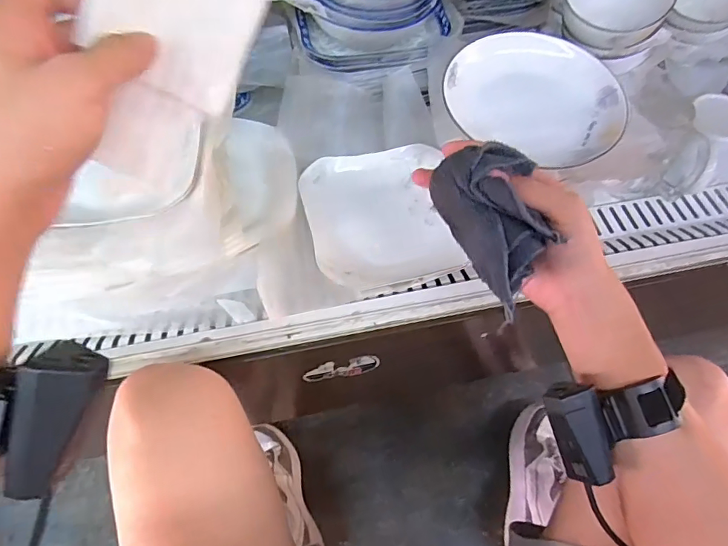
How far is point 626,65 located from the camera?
56.4 cm

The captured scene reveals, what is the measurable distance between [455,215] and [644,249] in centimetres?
30.8

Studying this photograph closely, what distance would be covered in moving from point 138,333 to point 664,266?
555 millimetres

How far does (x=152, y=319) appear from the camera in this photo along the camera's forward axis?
1.718ft

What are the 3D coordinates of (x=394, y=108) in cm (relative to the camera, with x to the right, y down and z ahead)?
(3.7, -19.7, 57.3)

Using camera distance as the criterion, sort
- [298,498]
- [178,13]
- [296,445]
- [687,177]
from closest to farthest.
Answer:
[178,13], [687,177], [298,498], [296,445]

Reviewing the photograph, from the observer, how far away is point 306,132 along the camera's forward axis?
0.566 metres

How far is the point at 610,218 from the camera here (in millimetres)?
561

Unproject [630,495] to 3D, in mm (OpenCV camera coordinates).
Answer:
(196, 163, 336)

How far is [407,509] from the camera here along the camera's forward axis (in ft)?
2.898

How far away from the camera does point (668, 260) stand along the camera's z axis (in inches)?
19.33

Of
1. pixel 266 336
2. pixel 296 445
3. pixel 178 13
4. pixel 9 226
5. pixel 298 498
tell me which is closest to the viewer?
pixel 9 226

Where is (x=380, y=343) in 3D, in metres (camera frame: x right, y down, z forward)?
(0.036, 0.143, 0.969)

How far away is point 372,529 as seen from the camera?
2.860 feet

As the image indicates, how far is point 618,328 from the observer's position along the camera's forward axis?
34.6cm

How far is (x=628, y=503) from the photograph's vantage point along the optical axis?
339mm

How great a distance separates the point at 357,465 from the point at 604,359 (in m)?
0.670

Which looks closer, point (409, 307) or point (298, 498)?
point (409, 307)

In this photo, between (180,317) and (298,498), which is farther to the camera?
(298,498)

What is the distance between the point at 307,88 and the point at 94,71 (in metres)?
0.361

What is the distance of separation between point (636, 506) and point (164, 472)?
35.4 cm

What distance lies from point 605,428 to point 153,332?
1.396 ft
